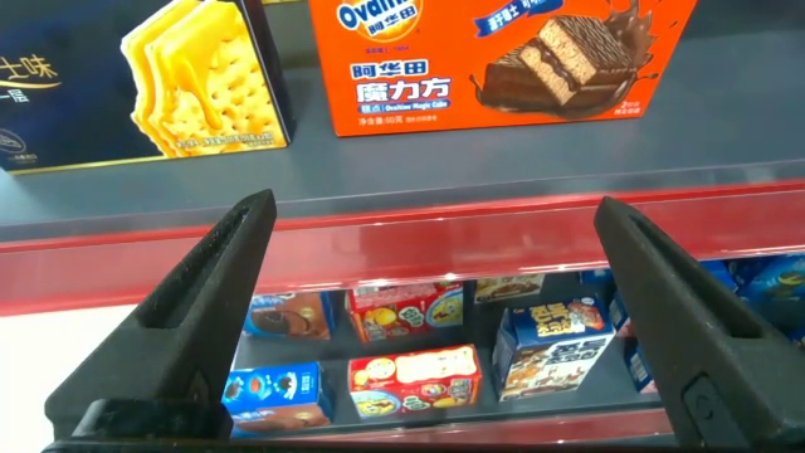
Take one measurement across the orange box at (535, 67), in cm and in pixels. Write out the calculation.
Physical size ≈ 17.0 cm
Opposite edges: (322, 67), (664, 67)
Size in pixels = 664 - 322 = 342 px
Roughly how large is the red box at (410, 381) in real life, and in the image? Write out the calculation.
Physical size ≈ 14.1 cm
Opposite edges: (350, 389), (481, 373)
Size in pixels = √((481 - 350)² + (389 - 373)²) = 132 px
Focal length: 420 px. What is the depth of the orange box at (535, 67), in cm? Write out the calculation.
Depth = focal length × physical size / size in pixels = 420 × 17.0 / 342 = 20.9 cm
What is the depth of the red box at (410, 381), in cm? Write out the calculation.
Depth = focal length × physical size / size in pixels = 420 × 14.1 / 132 = 44.9 cm
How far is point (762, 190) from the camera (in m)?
0.196
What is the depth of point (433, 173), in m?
0.206
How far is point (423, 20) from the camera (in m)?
0.183
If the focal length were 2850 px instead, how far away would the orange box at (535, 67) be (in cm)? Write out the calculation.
Depth = focal length × physical size / size in pixels = 2850 × 17.0 / 342 = 141.7 cm
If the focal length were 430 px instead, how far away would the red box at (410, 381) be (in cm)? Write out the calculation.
Depth = focal length × physical size / size in pixels = 430 × 14.1 / 132 = 45.9 cm
